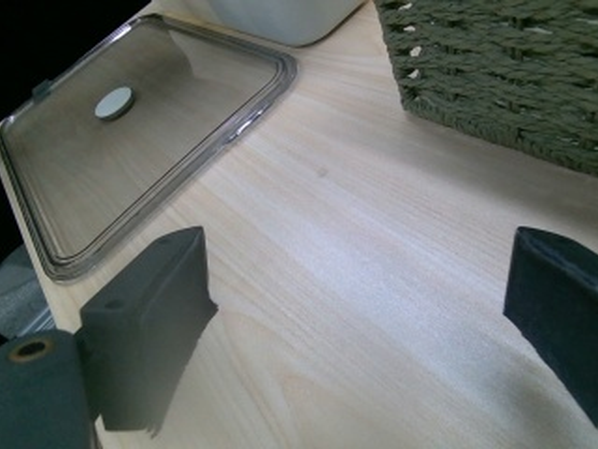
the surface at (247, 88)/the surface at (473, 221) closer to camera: the surface at (473, 221)
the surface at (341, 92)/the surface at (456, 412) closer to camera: the surface at (456, 412)
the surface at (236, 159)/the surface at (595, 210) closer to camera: the surface at (595, 210)
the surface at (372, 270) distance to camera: 0.16 m
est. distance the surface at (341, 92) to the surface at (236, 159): 0.07 m
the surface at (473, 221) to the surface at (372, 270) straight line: 0.04 m
